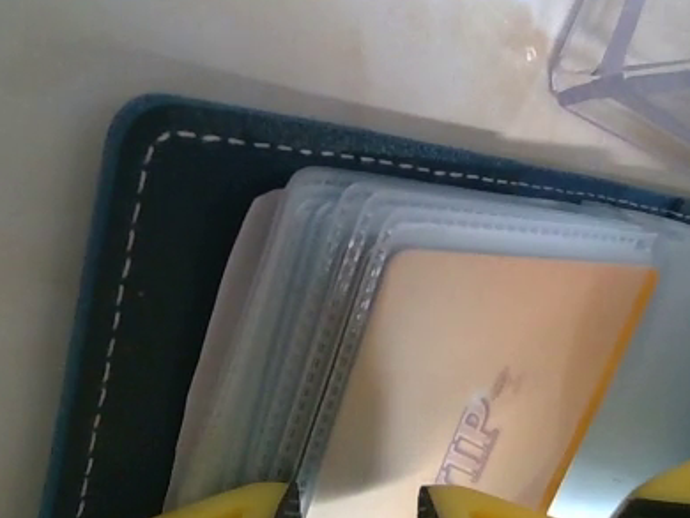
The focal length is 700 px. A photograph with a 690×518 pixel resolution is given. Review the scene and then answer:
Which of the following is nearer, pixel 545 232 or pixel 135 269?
pixel 135 269

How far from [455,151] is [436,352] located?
2.7cm

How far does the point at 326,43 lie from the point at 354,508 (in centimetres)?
6.4

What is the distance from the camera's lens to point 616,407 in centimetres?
13.1

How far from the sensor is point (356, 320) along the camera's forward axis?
0.276 feet

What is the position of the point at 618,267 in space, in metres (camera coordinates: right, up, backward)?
(0.044, -0.001, -0.111)

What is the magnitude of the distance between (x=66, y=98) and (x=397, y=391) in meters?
0.05

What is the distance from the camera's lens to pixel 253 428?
3.31 inches

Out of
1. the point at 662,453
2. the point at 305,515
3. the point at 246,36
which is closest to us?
the point at 246,36

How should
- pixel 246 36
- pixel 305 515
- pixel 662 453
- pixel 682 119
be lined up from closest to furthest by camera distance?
pixel 246 36
pixel 305 515
pixel 682 119
pixel 662 453

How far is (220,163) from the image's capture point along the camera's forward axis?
0.239ft

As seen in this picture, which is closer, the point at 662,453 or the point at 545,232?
the point at 545,232

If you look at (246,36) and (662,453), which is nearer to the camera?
(246,36)

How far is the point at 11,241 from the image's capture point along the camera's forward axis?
0.07 m

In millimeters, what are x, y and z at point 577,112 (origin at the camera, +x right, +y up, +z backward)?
(36, 23, -106)

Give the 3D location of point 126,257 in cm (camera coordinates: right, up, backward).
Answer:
(-2.2, 0.0, -7.2)

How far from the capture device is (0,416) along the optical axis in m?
0.07

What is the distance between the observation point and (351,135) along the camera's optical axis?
0.271 ft

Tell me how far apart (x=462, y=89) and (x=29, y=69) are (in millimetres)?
53

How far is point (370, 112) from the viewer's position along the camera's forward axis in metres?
0.09

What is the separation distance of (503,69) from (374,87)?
2.1cm

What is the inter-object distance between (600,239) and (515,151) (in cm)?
1.9

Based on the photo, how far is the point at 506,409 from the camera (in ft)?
0.36
